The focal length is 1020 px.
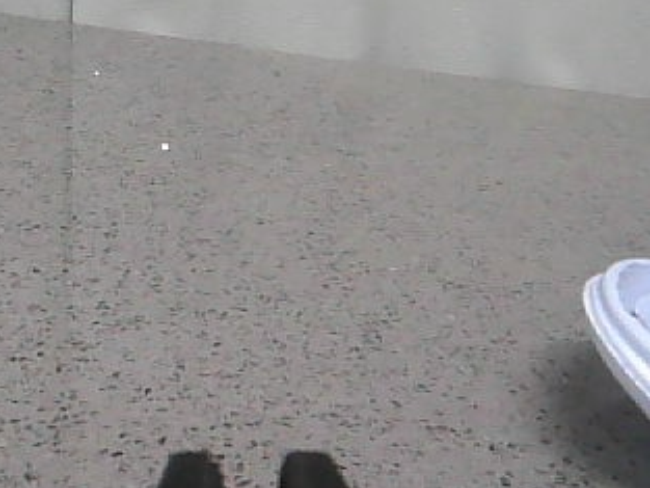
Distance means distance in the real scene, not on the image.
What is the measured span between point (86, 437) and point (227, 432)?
0.036 meters

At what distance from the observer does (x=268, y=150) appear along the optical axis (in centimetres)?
46.8

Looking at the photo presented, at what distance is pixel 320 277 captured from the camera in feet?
1.167

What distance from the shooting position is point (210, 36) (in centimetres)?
61.8

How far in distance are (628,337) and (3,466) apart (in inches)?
6.16

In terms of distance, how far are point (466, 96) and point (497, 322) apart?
26.6 cm

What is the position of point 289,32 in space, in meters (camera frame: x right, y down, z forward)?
(-0.021, -0.128, 0.618)

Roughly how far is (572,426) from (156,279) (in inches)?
5.46

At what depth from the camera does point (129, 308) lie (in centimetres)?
31.8

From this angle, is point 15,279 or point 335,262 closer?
point 15,279

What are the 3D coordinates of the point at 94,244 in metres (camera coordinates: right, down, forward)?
(-0.081, 0.000, 0.356)

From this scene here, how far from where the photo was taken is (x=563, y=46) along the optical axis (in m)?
0.624

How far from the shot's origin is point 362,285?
35.5 cm

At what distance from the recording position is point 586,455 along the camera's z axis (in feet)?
0.927

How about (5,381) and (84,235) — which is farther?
(84,235)

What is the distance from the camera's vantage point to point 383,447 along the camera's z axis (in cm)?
27.1

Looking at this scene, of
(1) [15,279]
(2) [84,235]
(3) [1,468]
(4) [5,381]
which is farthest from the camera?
(2) [84,235]

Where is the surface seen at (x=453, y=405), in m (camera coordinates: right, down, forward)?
(0.036, 0.046, 0.295)

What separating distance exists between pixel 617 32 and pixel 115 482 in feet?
1.558

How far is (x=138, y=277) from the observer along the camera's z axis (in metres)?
0.337

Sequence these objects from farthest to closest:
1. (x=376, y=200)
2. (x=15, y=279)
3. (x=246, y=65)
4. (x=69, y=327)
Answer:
(x=246, y=65) → (x=376, y=200) → (x=15, y=279) → (x=69, y=327)

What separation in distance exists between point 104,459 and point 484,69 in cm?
43.9

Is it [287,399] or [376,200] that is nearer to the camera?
[287,399]
